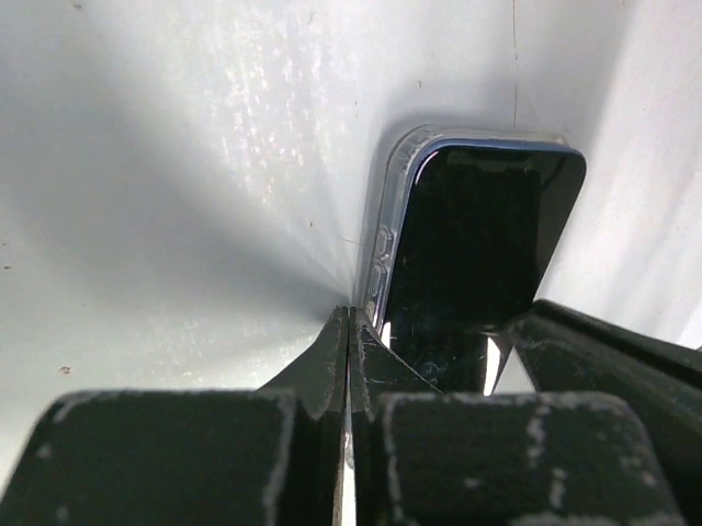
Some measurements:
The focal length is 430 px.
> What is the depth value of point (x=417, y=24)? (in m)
0.114 m.
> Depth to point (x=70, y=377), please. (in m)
0.114 m.
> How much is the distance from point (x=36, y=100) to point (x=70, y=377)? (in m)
0.072 m.
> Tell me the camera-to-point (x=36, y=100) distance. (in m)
0.083 m.
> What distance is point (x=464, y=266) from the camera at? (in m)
0.151 m.
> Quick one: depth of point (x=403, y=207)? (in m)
0.130 m.
